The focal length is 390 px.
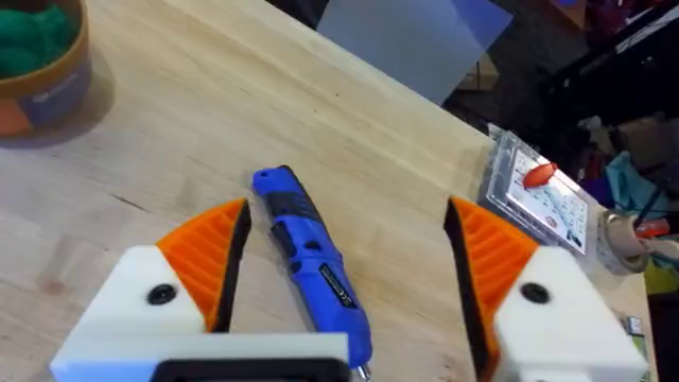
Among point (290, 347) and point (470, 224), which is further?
point (470, 224)

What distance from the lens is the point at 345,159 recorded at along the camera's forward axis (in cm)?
47.0

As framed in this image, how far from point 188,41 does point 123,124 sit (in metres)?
0.129

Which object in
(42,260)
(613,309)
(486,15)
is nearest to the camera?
(42,260)

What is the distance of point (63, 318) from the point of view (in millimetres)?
298

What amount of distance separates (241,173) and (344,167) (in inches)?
4.86

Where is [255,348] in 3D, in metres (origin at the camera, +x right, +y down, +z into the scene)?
(-0.022, 0.040, 0.095)

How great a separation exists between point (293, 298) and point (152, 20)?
34.0 centimetres

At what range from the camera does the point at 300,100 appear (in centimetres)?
47.6

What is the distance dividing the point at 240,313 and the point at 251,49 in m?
0.308

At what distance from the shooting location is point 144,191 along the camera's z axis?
35.9 centimetres

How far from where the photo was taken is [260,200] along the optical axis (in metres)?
0.404

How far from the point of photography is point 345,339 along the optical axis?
98 millimetres

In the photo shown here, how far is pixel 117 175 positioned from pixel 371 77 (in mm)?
342

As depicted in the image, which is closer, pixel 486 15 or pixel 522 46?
pixel 486 15

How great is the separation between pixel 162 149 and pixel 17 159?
11.2cm

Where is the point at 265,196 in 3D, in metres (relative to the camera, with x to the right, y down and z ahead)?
(-0.079, 0.011, 0.390)

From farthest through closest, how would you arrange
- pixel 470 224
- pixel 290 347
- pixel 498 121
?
1. pixel 498 121
2. pixel 470 224
3. pixel 290 347

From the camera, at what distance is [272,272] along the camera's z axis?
38.1cm

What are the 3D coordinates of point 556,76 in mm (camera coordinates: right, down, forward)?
(1296, -664, 2364)

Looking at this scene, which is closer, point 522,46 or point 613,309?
point 613,309

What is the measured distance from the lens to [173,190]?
37.0 centimetres

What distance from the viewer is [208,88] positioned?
42.7 centimetres
